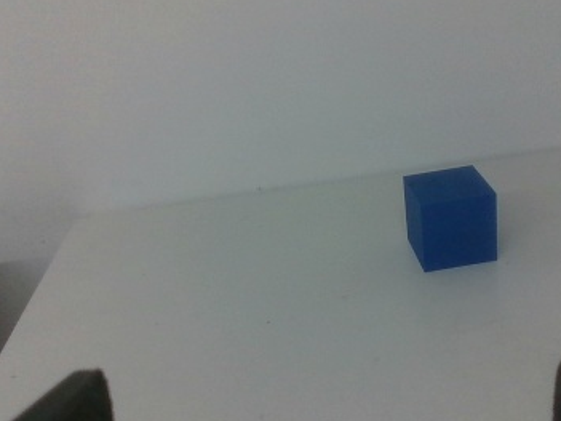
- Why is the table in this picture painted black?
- It isn't black; it's white.
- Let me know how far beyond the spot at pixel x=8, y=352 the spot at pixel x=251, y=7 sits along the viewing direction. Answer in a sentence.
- I'd say 0.103 m.
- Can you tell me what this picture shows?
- A blue cube sits on a white surface near a pale wall, with dark gripper parts just visible at the lower edges.
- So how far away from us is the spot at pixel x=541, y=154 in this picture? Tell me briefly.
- Estimated at 0.637 m.
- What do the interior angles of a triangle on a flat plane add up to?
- 180 degrees
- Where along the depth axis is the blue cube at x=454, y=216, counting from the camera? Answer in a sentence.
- The depth is 0.466 m.
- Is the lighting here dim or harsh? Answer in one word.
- Dim
